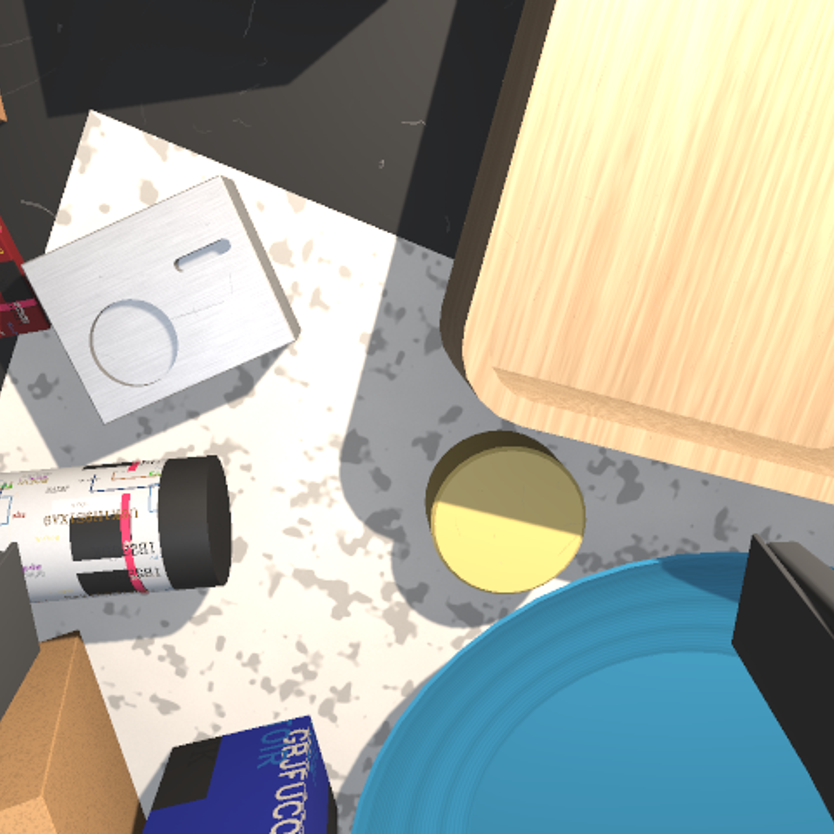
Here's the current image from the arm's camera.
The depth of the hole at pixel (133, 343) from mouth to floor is 0.3 cm.
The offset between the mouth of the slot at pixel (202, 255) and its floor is 0.6 cm.
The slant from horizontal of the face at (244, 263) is 0°.
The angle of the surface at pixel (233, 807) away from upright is 0°.
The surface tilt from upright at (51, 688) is 0°.
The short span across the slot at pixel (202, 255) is 0.4 cm.
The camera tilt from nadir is 13°.
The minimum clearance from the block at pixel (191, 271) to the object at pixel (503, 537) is 6.6 cm.
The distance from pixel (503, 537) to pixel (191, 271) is 13.1 cm.
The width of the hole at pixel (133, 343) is 2.7 cm.
